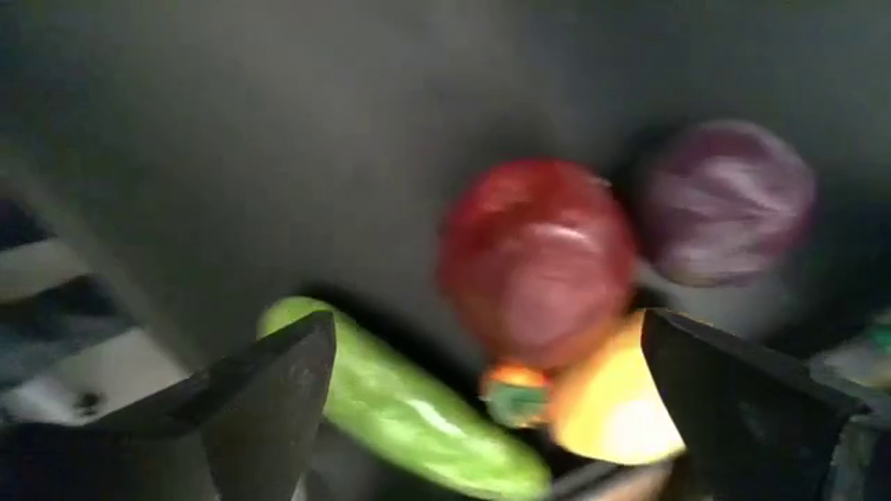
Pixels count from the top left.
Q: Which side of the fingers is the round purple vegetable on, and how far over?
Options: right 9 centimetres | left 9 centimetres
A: right 9 centimetres
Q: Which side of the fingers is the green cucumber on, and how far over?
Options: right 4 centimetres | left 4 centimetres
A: left 4 centimetres
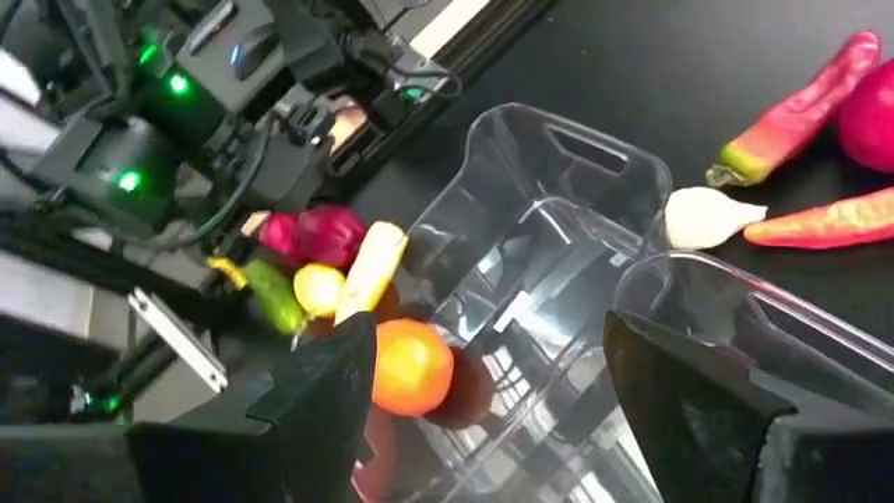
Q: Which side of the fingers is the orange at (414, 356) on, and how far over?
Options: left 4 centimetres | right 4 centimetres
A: left 4 centimetres
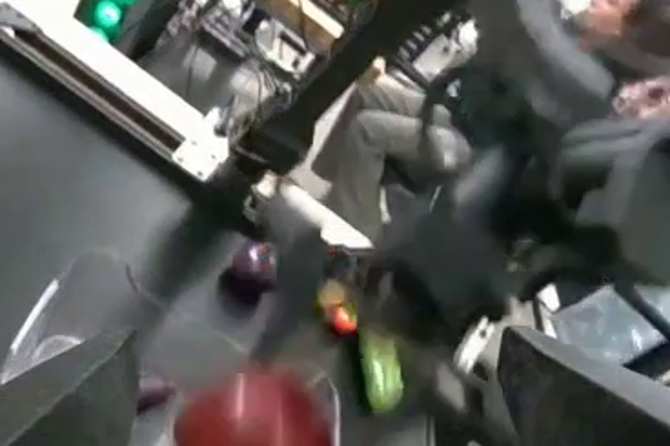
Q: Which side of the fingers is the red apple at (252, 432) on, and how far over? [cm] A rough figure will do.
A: Left 2 centimetres.
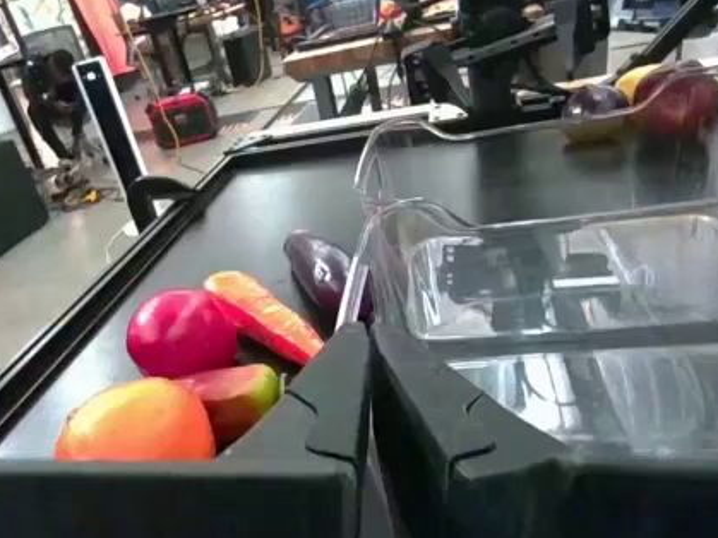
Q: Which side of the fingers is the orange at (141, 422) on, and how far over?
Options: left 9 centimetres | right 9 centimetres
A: left 9 centimetres
